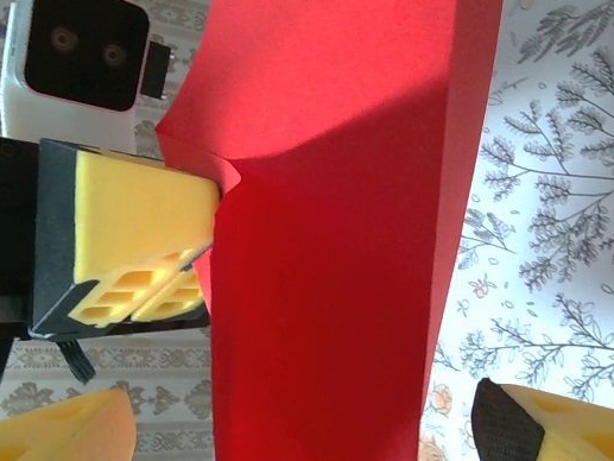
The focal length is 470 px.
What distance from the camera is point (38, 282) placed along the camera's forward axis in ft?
0.439

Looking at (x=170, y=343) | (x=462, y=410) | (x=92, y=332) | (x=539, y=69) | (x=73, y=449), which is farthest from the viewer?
(x=170, y=343)

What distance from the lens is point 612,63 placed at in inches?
7.36

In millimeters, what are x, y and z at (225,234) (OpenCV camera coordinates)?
(-21, 1, 118)

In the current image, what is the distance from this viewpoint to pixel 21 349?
27.03 inches

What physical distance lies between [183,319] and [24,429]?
108mm

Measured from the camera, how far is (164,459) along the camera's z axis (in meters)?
0.776

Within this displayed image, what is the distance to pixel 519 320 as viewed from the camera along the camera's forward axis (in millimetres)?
218

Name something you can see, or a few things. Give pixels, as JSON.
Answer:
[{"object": "sheet", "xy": [358, 125]}]

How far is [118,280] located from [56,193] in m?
0.031

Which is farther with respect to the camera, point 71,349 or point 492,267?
point 492,267

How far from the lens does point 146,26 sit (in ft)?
0.589

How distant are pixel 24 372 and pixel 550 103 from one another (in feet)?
2.518

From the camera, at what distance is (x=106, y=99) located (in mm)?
177

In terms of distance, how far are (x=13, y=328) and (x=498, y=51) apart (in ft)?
0.838

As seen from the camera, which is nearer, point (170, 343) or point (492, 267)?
point (492, 267)

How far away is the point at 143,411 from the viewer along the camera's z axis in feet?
2.494

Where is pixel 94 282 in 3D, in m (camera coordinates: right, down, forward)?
(-0.054, 0.013, 0.117)
